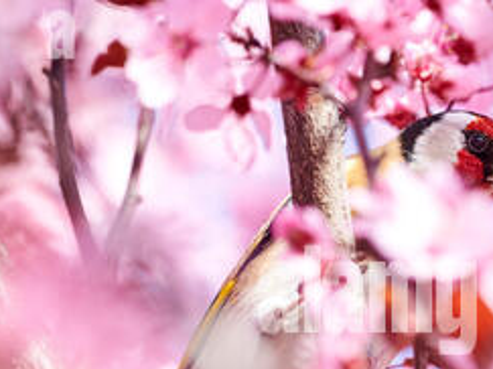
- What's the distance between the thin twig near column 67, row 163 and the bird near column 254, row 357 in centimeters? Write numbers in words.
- Six centimetres
